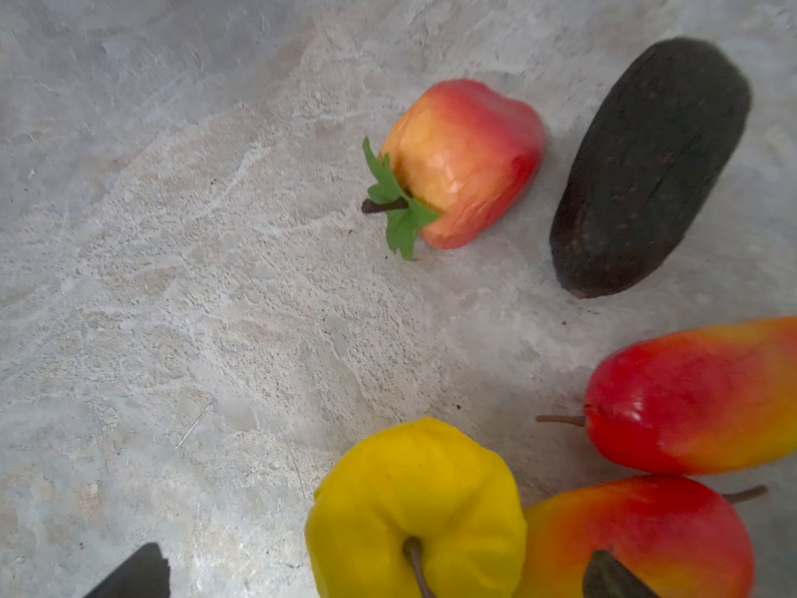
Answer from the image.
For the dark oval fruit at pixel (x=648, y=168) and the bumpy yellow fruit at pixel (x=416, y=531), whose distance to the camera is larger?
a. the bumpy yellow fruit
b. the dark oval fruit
b
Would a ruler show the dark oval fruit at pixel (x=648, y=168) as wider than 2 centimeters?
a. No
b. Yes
b
